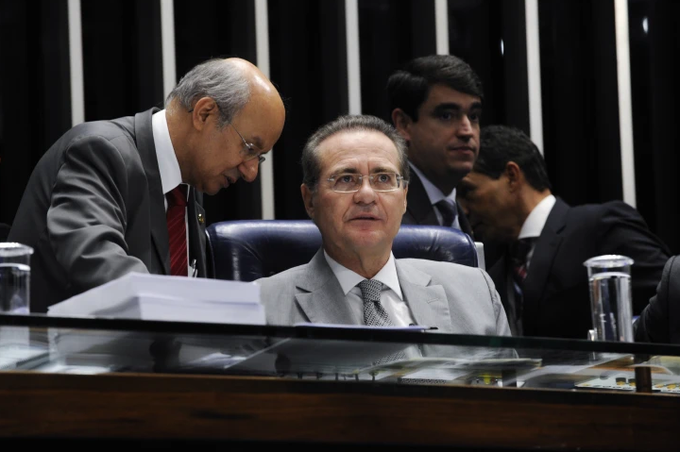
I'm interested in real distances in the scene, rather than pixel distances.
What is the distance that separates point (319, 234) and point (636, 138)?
14.4ft

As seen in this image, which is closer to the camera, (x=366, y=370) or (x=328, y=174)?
(x=366, y=370)

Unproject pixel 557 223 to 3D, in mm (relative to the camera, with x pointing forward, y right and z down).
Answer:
(8178, 789, -10)

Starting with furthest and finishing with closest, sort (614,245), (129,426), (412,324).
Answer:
(614,245), (412,324), (129,426)

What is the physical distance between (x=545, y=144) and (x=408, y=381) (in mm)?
6714

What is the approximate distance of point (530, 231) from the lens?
8397 millimetres

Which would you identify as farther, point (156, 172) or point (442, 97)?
point (442, 97)

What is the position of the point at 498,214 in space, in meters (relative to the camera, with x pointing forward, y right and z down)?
(8.60, 0.60, -0.04)

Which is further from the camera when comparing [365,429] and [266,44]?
[266,44]

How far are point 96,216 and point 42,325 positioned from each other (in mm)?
2235

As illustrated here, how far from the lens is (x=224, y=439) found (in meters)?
2.76

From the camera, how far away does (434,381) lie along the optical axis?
3.03 m

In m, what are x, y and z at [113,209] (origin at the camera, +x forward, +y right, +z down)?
(4.91, -0.49, -0.03)

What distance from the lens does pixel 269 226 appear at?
5.55m

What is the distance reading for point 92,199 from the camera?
192 inches

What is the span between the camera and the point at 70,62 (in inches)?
334

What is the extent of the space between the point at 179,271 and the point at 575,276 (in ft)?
8.69

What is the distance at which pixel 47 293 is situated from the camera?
16.8 feet

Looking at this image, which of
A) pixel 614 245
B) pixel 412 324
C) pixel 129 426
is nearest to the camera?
pixel 129 426

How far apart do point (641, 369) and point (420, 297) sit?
6.55 ft

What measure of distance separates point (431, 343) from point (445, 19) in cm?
662

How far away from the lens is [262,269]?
548 centimetres

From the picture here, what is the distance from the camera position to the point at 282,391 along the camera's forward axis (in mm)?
2816
